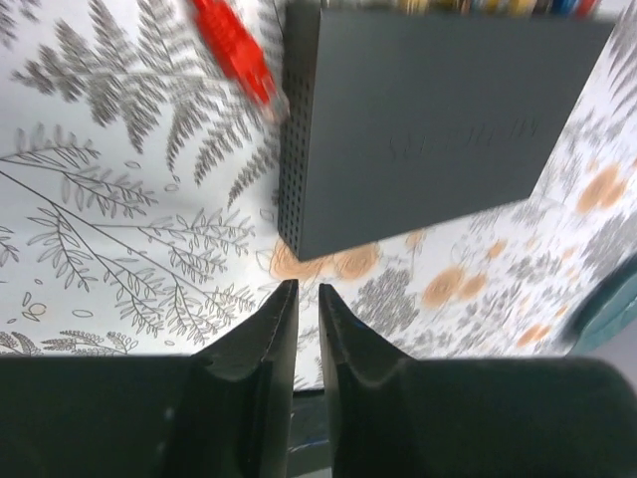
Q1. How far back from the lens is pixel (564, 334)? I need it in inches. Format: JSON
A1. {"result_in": 22.3}

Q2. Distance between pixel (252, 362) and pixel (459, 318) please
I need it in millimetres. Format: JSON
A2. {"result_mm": 319}

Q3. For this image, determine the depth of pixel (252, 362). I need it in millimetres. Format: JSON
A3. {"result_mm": 73}

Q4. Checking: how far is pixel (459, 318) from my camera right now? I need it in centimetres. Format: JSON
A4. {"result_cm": 35.4}

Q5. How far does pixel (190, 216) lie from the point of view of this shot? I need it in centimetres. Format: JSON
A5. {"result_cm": 16.4}

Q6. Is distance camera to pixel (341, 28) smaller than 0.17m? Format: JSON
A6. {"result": true}

